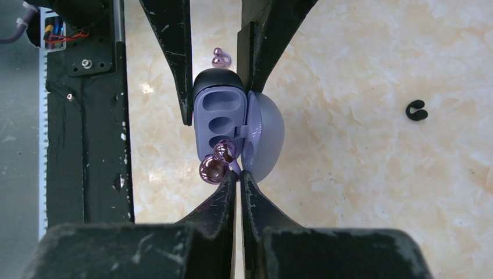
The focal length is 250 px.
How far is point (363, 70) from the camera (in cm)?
33.9
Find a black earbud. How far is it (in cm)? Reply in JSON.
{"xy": [420, 114], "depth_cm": 31.6}
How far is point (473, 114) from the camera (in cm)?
32.0
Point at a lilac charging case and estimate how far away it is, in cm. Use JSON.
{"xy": [236, 115], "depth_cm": 12.9}
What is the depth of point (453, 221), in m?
0.304
